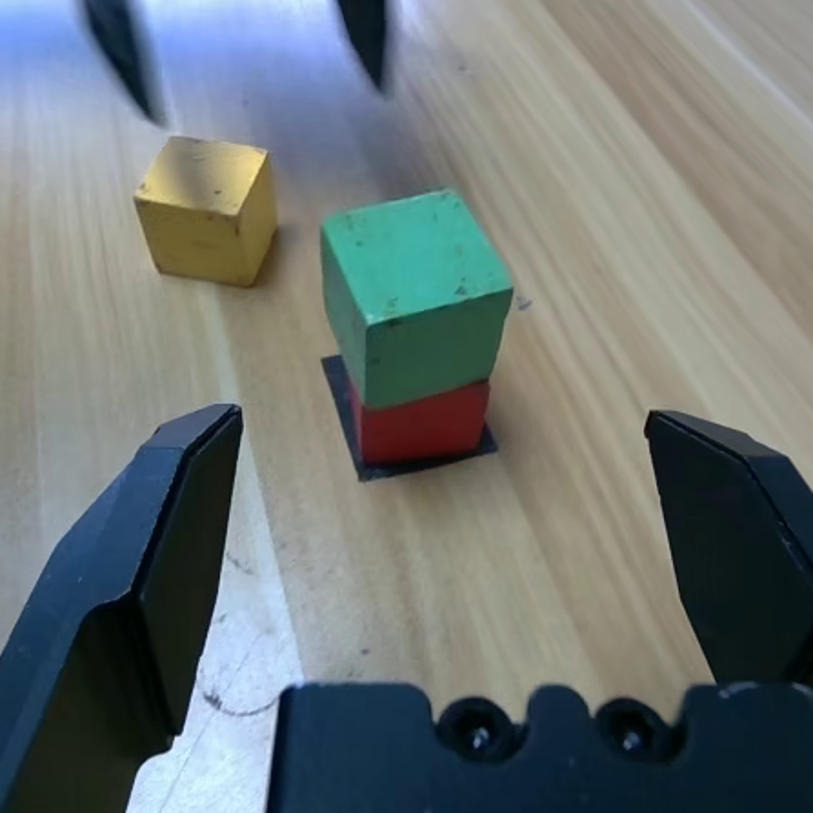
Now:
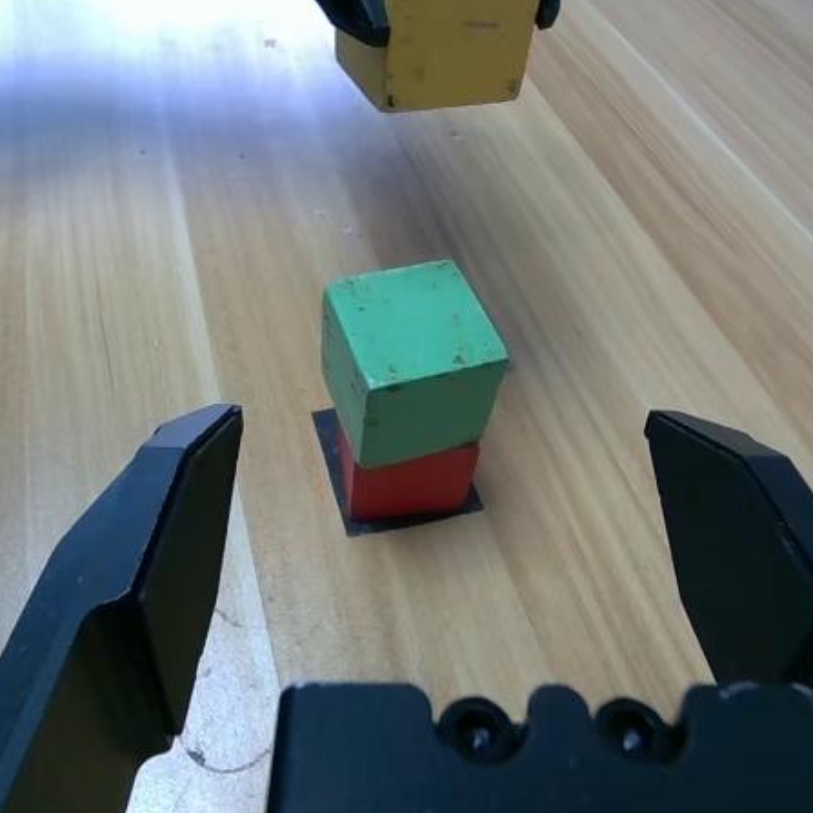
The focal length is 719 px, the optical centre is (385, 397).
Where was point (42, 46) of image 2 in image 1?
out of view
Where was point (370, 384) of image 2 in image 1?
[368, 320]
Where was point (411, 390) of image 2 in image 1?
[413, 325]
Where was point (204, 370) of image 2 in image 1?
[211, 319]
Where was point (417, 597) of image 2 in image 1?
[431, 540]
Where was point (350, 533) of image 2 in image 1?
[362, 478]
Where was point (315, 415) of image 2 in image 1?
[324, 361]
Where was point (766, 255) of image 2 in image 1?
[796, 178]
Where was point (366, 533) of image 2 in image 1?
[378, 478]
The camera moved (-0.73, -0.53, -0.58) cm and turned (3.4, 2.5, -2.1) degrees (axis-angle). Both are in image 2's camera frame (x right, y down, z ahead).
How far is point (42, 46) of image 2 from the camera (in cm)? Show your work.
Match in image 1: out of view, so can't triangulate
Estimated depth ≈ 39.5 cm
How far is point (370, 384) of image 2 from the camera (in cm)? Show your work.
Match in image 1: (368, 320)
Lens distortion: small
With the camera's turn undone = (368, 320) rotated by (-3.4, -2.5, 2.1) degrees = (339, 362)
Disparity in x = 339 - 370 = -31 px
Pixels from centre = 339 - 385 = -46 px
Depth = (focal length · move right - pixels from centre · move ahead) / disparity = (719 · (-0.73) - (-46) · (-0.58)) / (-31) = (-524.87 - 26.68) / (-31) = -551.55 / (-31) = 17.8 cm
